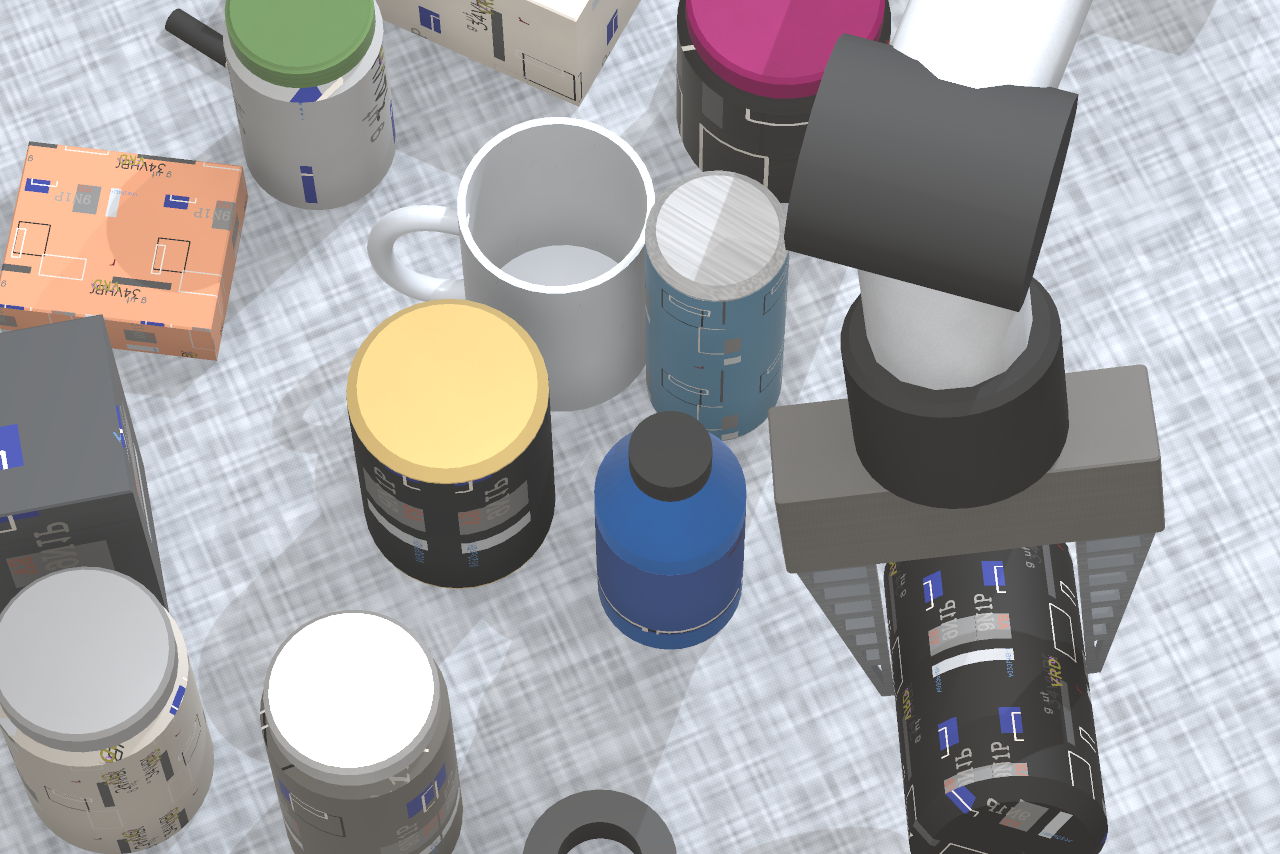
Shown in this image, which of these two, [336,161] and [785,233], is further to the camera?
[336,161]

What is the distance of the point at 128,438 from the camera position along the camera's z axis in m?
1.581

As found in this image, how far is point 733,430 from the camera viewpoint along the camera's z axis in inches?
65.88

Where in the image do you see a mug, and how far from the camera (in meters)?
(547, 234), 1.706 meters

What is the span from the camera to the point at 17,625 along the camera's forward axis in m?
1.523

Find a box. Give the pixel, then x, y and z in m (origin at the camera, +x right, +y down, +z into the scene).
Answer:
(124, 247), at (-0.201, -0.070, 1.690)

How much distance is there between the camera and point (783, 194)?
1.714 meters

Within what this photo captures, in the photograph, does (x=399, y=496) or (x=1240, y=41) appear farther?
(x=1240, y=41)

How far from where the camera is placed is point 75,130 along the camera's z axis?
5.718ft

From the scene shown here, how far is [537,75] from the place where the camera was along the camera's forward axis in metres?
1.738

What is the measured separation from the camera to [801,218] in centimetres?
128.7

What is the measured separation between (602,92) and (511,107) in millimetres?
37

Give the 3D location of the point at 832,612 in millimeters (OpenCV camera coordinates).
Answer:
(65, 62, 1454)

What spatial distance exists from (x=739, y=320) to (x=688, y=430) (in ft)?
0.186

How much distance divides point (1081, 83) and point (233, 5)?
1.156 ft

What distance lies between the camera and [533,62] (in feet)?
5.676

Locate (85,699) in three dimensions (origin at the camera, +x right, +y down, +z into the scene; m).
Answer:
(-0.194, 0.095, 1.512)

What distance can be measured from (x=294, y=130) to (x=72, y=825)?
0.280 metres
